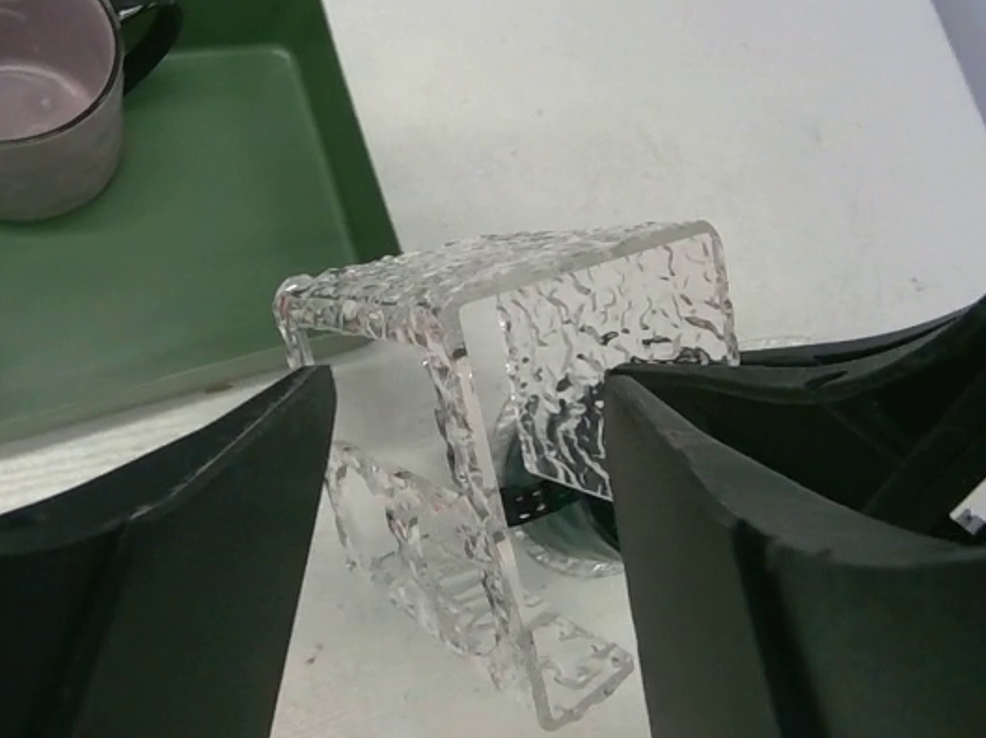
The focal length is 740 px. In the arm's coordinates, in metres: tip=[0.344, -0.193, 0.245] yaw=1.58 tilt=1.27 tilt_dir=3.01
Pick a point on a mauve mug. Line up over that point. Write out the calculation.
Mauve mug: pixel (15, 64)
Where the gripper would land: (465, 389)
Error right in the image ≈ -0.144 m
Error up in the image ≈ 0.181 m
Image right, in the arm's axes = (cos(yaw), sin(yaw)) = (cos(1.58), sin(1.58)) = (-0.009, 1.000)
Image up, in the arm's axes = (-sin(yaw), cos(yaw)) = (-1.000, -0.009)
Move = error right * image right + error up * image up = -0.144 * (-0.009, 1.000) + 0.181 * (-1.000, -0.009) = (-0.180, -0.146) m
Target = tip + move = (0.344, -0.193) + (-0.180, -0.146) = (0.164, -0.339) m
Distance to move = sqrt((-0.180)^2 + (-0.146)^2) = 0.232 m
Already lined up (within 0.02 m)? 0.232 >= 0.02, so no
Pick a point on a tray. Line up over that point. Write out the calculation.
Tray: pixel (118, 304)
Where the gripper would land: (465, 389)
Error right in the image ≈ -0.085 m
Error up in the image ≈ 0.080 m
Image right, in the arm's axes = (cos(yaw), sin(yaw)) = (cos(1.58), sin(1.58)) = (-0.009, 1.000)
Image up, in the arm's axes = (-sin(yaw), cos(yaw)) = (-1.000, -0.009)
Move = error right * image right + error up * image up = -0.085 * (-0.009, 1.000) + 0.080 * (-1.000, -0.009) = (-0.079, -0.086) m
Target = tip + move = (0.344, -0.193) + (-0.079, -0.086) = (0.265, -0.279) m
Distance to move = sqrt((-0.079)^2 + (-0.086)^2) = 0.117 m
Already lined up (within 0.02 m)? 0.117 >= 0.02, so no
